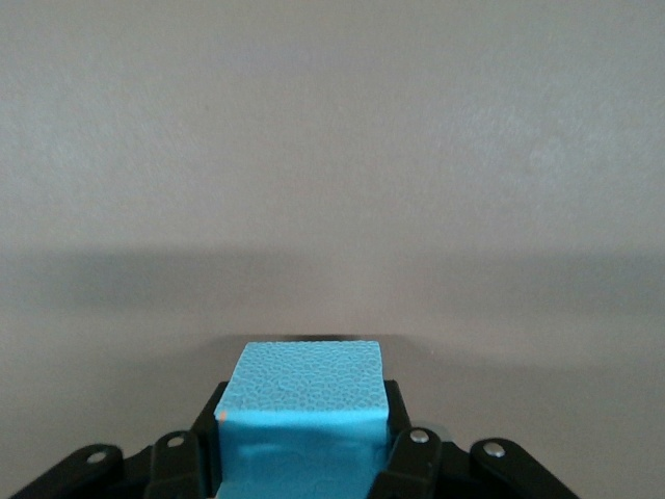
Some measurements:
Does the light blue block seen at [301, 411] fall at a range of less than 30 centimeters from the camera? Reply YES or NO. YES
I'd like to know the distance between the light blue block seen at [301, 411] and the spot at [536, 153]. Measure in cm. 16.0 centimeters
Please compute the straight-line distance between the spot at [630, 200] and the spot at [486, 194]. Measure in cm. 6.9 centimeters
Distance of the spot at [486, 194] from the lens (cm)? 19.5 centimeters
